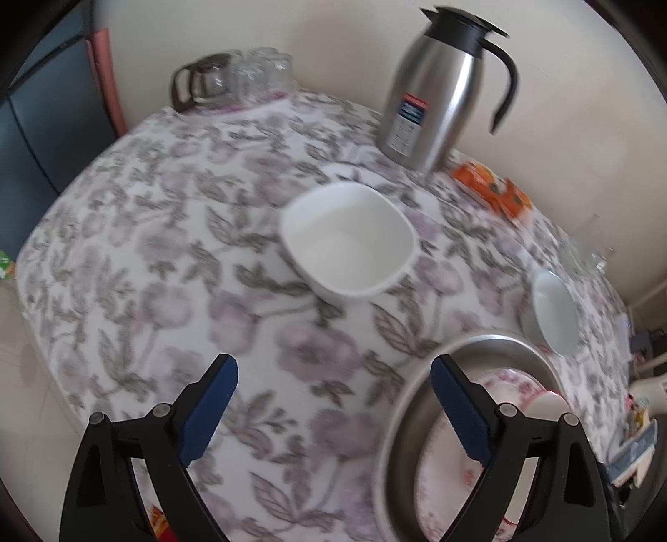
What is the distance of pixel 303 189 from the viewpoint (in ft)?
0.97

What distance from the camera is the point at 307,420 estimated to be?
0.20m

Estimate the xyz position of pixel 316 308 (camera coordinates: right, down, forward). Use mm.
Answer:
(-15, 20, 240)

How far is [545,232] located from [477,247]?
0.23 m

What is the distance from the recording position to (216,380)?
0.09m

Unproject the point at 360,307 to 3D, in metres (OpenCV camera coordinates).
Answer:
(0.027, 0.020, 0.247)

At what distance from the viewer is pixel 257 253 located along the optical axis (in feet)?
0.84

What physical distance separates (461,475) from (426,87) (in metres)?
0.43

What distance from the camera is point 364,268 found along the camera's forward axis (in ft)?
0.87

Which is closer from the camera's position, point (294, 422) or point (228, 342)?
point (294, 422)

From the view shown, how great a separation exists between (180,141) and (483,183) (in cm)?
50.0

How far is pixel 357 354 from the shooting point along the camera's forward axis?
22.7 centimetres

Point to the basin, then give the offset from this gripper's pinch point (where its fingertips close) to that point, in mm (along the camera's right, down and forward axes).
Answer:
[400, 417], offset (48, 56, 26)

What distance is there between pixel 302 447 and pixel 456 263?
262 mm

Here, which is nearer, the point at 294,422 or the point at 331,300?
the point at 294,422

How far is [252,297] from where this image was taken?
236 mm

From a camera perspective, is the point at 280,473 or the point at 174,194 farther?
the point at 174,194

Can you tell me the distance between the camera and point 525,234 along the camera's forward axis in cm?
32.4
